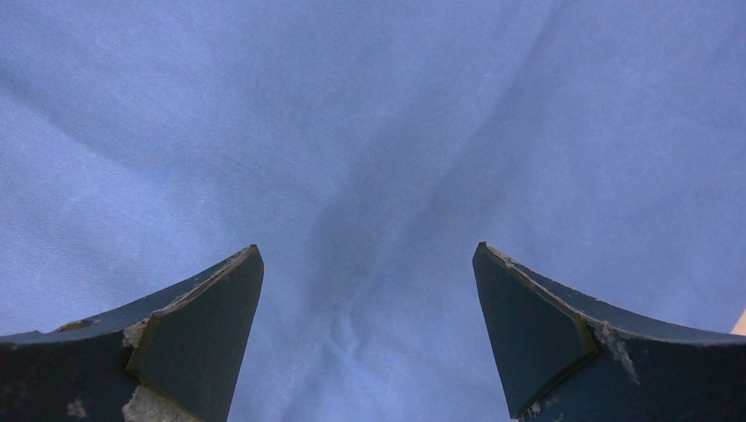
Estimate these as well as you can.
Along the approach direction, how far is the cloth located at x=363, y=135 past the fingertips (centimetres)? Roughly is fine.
I'd say 8 centimetres.
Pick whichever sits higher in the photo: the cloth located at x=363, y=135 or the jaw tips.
The cloth located at x=363, y=135 is higher in the photo.
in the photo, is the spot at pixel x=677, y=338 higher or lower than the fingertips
In the photo, the spot at pixel x=677, y=338 appears lower than the fingertips.
